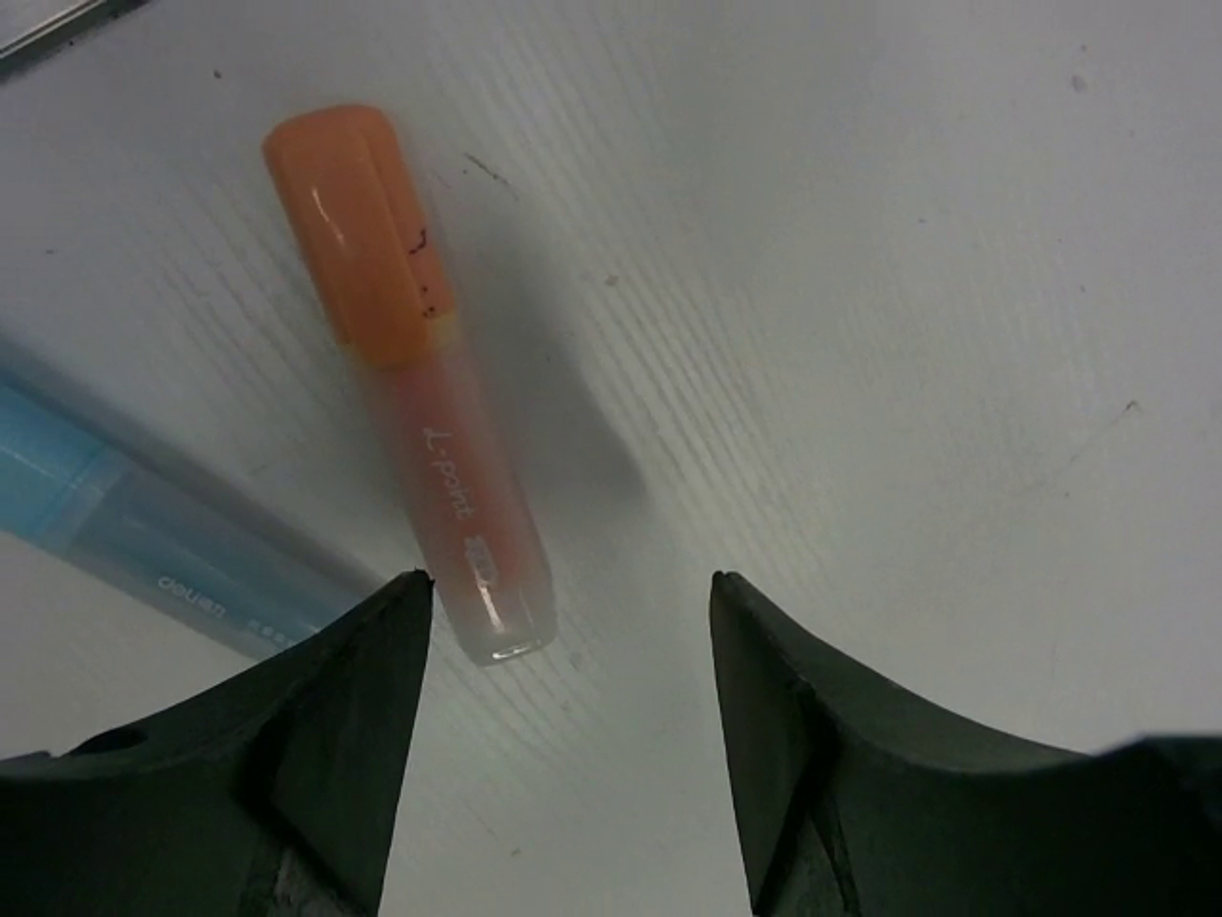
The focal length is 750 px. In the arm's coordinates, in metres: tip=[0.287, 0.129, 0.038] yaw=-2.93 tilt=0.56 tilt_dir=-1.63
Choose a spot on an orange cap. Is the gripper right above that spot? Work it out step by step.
Orange cap: at (337, 167)
Where the gripper would land: (565, 530)
Gap right in the picture ~ -0.042 m
Gap up in the picture ~ 0.079 m
Picture right, in the arm's axes = (cos(yaw), sin(yaw)) = (cos(-2.93), sin(-2.93)) = (-0.978, -0.210)
Picture up, in the arm's axes = (-sin(yaw), cos(yaw)) = (0.210, -0.978)
Move = gap right * picture right + gap up * picture up = -0.042 * (-0.978, -0.210) + 0.079 * (0.210, -0.978) = (0.058, -0.068) m
Target = tip + move = (0.287, 0.129) + (0.058, -0.068) = (0.345, 0.061) m
Distance to move = sqrt(0.058**2 + (-0.068)**2) = 0.089 m
Lined up (within 0.02 m)? 0.089 >= 0.02, so no
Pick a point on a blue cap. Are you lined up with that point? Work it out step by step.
Blue cap: at (48, 453)
Where the gripper would land: (565, 530)
Gap right in the picture ~ -0.098 m
Gap up in the picture ~ 0.027 m
Picture right, in the arm's axes = (cos(yaw), sin(yaw)) = (cos(-2.93), sin(-2.93)) = (-0.978, -0.210)
Picture up, in the arm's axes = (-sin(yaw), cos(yaw)) = (0.210, -0.978)
Move = gap right * picture right + gap up * picture up = -0.098 * (-0.978, -0.210) + 0.027 * (0.210, -0.978) = (0.102, -0.006) m
Target = tip + move = (0.287, 0.129) + (0.102, -0.006) = (0.389, 0.123) m
Distance to move = sqrt(0.102**2 + (-0.006)**2) = 0.102 m
Lined up (within 0.02 m)? 0.102 >= 0.02, so no
